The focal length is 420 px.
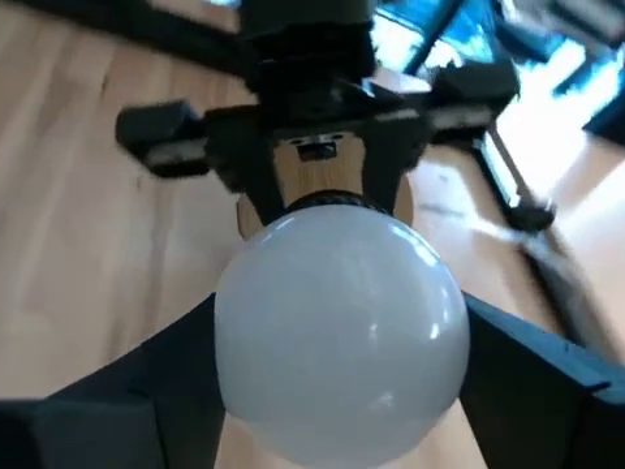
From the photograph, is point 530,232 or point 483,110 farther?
point 530,232

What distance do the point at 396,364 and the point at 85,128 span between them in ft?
1.311

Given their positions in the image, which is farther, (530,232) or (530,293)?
(530,232)

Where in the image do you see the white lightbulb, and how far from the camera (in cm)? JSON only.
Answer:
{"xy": [341, 325], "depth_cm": 8.1}

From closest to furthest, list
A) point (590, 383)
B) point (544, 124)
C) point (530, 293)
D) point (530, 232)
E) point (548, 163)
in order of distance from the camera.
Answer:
point (590, 383) → point (530, 293) → point (530, 232) → point (548, 163) → point (544, 124)

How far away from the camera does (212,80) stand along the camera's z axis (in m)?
0.518

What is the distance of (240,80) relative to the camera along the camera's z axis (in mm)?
542

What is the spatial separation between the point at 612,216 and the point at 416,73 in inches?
72.92

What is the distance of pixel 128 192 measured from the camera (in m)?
0.361

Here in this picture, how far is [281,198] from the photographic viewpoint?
0.193 m

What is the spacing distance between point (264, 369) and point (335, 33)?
0.125m

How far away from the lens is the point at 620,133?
1217mm

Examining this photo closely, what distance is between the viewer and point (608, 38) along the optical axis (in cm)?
197.0

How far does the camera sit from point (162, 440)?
6.0 cm

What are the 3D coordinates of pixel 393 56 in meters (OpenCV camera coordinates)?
(0.518, -1.135, 2.701)

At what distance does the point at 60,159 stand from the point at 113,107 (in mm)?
93

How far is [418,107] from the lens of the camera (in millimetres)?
199

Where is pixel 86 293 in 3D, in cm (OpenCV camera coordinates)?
(-16.0, 4.2, 29.2)
